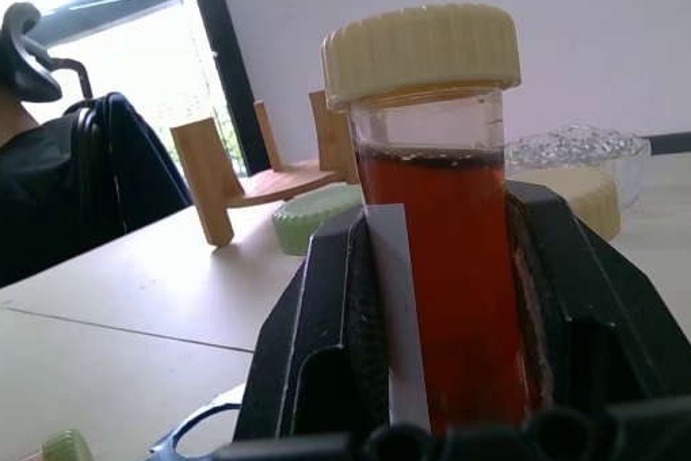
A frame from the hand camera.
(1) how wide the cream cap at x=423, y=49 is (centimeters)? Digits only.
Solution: 1.2
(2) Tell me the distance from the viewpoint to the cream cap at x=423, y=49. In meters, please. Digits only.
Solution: 0.078
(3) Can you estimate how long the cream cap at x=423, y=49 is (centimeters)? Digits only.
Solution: 3.1
